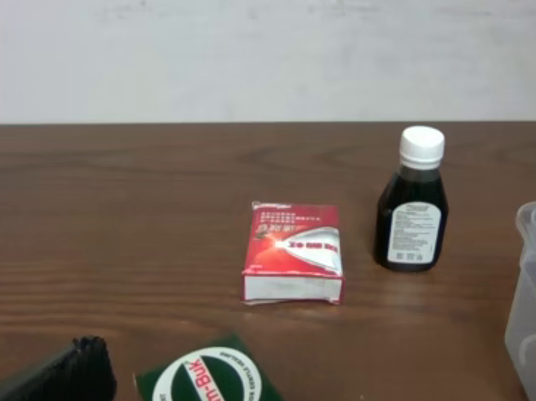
The way the small dark bottle must go, vertically in the frame, to land at the white cap at [421, 138] is up.
The sideways direction that takes the gripper away from the white cap at [421, 138] is left.
To be horizontally centred in the photo, the small dark bottle would need to move left.
Moving the red box at [295, 248] over to the small dark bottle requires a horizontal shift in the frame to the right.
Sliding the red box at [295, 248] over to the white cap at [421, 138] would move it in the image in this vertical direction: up.
